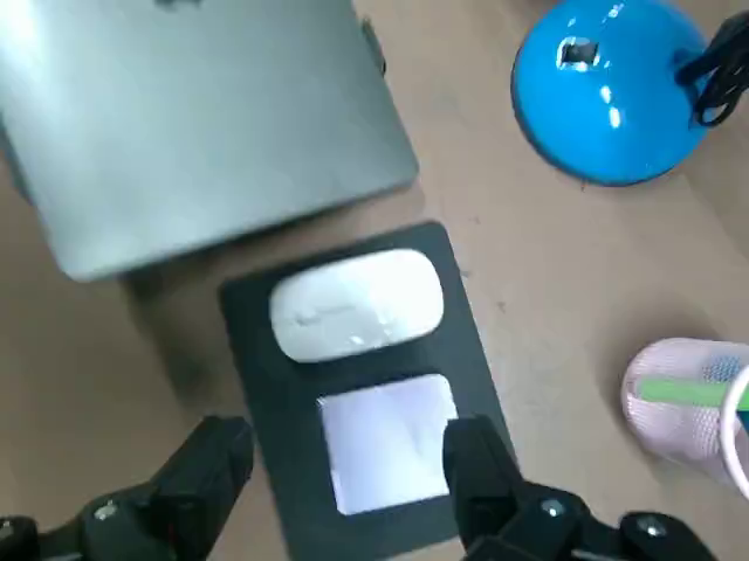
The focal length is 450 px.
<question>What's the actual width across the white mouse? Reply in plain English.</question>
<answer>Measured across, the white mouse comes to 5.9 cm.</answer>
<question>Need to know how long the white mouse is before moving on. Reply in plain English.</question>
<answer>Measured end to end, the white mouse is approximately 11.2 cm.</answer>
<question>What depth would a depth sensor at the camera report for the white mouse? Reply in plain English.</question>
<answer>The estimated depth of the white mouse from the camera is 28.5 cm.</answer>
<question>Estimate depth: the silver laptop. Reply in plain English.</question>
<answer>The silver laptop has a depth from the camera of 25.5 cm.</answer>
